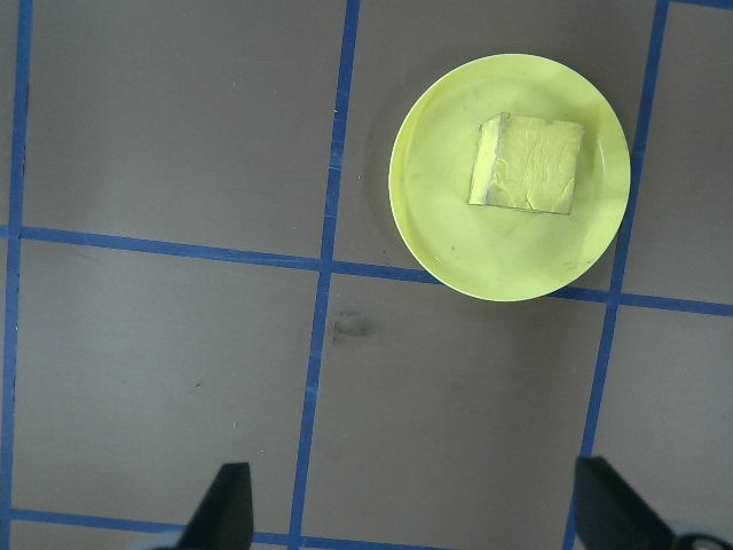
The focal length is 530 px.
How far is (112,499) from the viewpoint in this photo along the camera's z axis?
44.2cm

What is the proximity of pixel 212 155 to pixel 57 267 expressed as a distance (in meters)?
0.151

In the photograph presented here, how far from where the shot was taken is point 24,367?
42.4cm

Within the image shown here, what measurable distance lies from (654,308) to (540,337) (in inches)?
3.84

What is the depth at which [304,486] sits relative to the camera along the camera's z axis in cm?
44.6

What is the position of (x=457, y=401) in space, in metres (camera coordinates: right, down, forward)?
(0.072, 0.106, 0.441)

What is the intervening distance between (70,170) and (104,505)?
27.7 cm

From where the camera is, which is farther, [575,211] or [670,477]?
[670,477]

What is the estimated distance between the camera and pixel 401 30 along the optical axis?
400 millimetres

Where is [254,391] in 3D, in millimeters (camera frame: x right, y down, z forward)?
(-95, 96, 433)

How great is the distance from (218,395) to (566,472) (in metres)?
0.301

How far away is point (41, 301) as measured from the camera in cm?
41.8

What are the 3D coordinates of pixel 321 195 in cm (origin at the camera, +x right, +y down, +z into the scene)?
(-3.9, -6.2, 41.5)

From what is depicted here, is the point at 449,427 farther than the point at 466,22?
Yes

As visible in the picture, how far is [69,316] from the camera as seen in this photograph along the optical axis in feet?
1.378

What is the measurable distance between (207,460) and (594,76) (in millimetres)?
437

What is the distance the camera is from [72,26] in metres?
0.392

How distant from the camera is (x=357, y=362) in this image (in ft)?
1.422

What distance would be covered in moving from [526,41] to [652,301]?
232 millimetres

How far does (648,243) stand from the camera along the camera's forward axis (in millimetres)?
429

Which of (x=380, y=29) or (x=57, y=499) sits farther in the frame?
(x=57, y=499)
